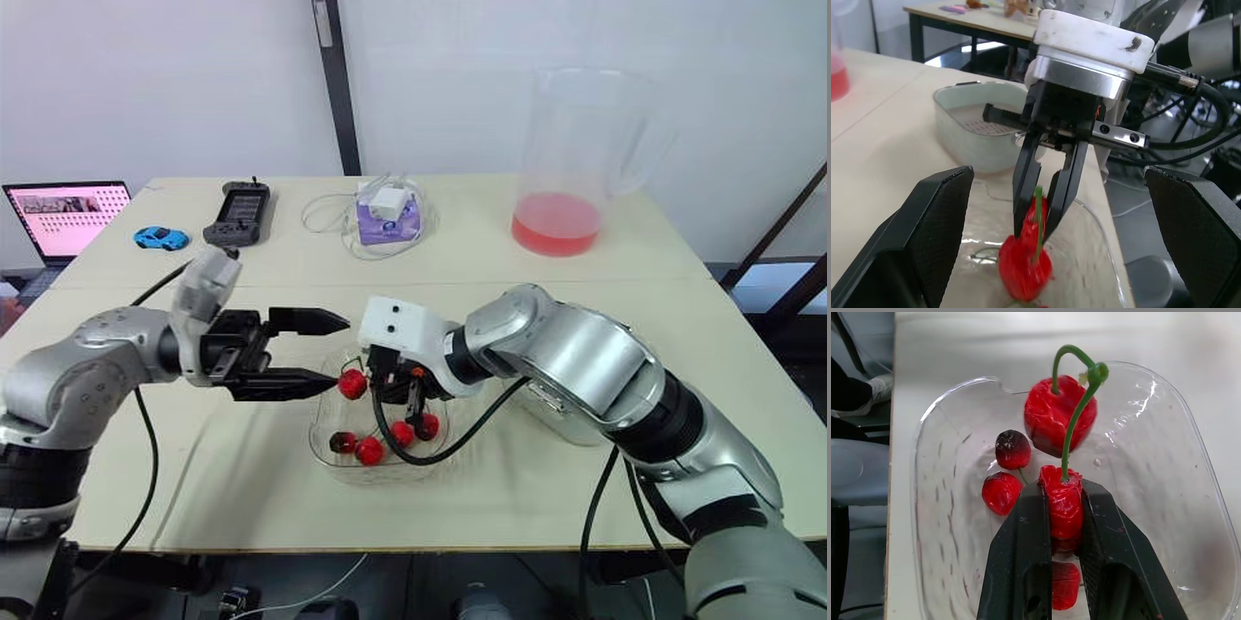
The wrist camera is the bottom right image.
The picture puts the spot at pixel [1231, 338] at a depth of 24.6 cm.
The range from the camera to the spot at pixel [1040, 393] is 8.3 cm.
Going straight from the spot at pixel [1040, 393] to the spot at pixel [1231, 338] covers 27.1 cm.
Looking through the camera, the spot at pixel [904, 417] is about 21.6 cm away.
